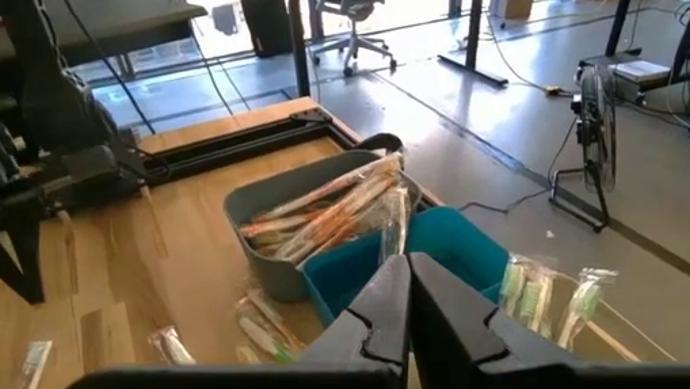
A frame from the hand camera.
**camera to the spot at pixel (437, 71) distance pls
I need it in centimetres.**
331.2 centimetres

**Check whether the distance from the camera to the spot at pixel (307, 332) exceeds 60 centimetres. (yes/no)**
No

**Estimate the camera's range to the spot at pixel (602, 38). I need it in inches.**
146.1 inches

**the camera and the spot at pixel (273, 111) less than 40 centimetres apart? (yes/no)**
No

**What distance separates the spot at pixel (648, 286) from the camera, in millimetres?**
1517 millimetres

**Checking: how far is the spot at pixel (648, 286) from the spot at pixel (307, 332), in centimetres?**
158.1 centimetres

